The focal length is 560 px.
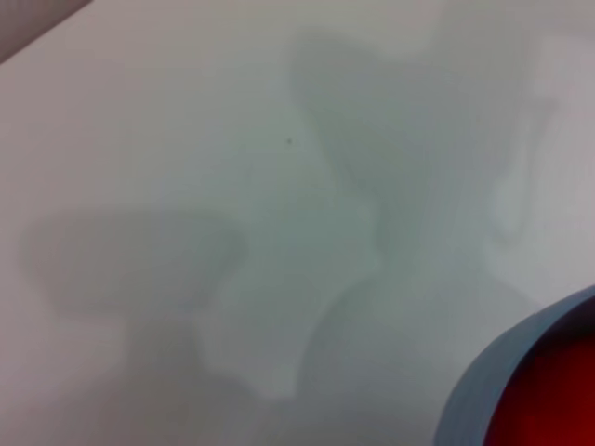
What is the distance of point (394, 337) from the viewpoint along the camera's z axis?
0.27 metres

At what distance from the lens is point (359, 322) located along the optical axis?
0.892 feet

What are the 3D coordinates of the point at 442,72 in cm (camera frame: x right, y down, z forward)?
(8.8, -8.9, 33.2)

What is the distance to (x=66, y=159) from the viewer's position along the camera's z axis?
28.8 centimetres

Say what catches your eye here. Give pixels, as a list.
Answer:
- orange (550, 413)

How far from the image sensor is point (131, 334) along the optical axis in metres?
0.26

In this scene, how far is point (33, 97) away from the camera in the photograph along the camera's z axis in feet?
0.98

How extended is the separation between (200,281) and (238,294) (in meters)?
0.02

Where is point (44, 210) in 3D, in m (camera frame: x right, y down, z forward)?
(-0.120, -0.007, 0.277)

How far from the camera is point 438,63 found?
1.097 feet

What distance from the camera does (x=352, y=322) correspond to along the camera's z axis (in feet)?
0.89

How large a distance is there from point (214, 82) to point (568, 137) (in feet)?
0.66

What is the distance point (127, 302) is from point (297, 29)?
0.18 m

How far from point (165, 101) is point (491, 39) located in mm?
197

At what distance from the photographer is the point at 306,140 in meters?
0.31
